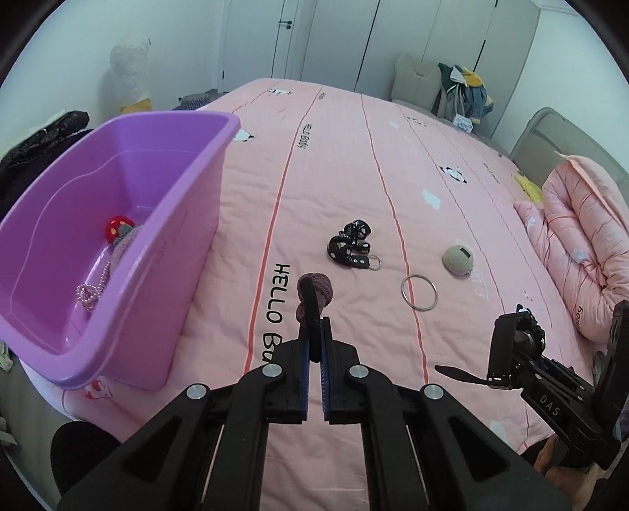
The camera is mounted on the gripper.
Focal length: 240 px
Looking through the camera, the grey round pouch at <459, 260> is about 16 inches away.
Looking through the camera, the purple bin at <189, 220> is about 9 inches away.
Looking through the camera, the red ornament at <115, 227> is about 11 inches away.
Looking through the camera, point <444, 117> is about 63 inches away.
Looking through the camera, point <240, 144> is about 22 inches away.
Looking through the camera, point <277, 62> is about 81 inches away.
